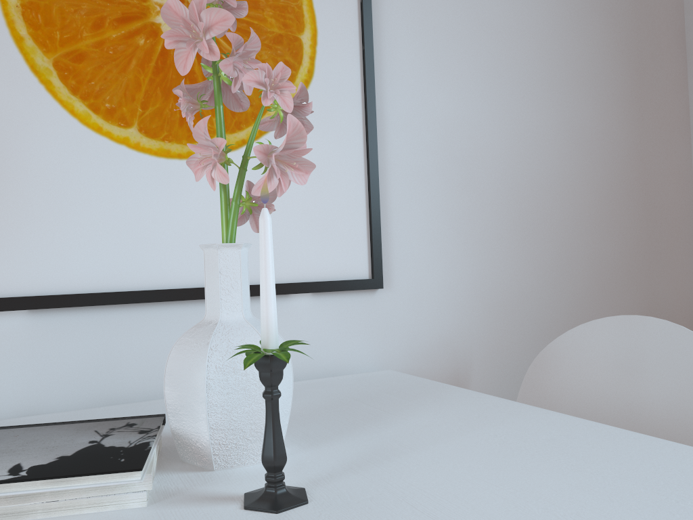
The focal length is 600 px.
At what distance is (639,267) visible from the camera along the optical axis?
158 cm

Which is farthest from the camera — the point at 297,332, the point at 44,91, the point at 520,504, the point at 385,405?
the point at 297,332

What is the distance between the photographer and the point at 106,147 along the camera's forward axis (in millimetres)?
997

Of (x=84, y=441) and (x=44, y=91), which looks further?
(x=44, y=91)

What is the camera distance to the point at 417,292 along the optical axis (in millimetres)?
1271

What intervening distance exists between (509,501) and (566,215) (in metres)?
1.09

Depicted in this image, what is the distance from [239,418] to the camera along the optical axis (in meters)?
0.63

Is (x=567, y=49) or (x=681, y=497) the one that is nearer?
(x=681, y=497)

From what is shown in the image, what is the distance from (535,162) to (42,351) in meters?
1.13

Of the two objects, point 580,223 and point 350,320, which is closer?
point 350,320

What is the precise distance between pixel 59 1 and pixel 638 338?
115cm

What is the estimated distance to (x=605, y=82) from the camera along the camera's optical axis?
1554mm

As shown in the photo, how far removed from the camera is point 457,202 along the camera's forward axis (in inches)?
52.3

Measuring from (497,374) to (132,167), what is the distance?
0.90 metres

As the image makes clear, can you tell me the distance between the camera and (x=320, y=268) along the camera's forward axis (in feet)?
3.81

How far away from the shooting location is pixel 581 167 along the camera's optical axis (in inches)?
59.2

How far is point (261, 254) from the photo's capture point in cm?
55

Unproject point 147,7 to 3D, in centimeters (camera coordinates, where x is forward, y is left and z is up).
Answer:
(104, 31, 43)

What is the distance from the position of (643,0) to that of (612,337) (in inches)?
40.9

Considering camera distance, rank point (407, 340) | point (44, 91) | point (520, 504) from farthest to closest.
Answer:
point (407, 340) > point (44, 91) > point (520, 504)

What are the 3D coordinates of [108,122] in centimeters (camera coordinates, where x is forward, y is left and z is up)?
(100, 37, 22)

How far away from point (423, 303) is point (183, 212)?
541 mm

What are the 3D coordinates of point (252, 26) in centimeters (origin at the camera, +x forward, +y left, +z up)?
(112, 14, 42)
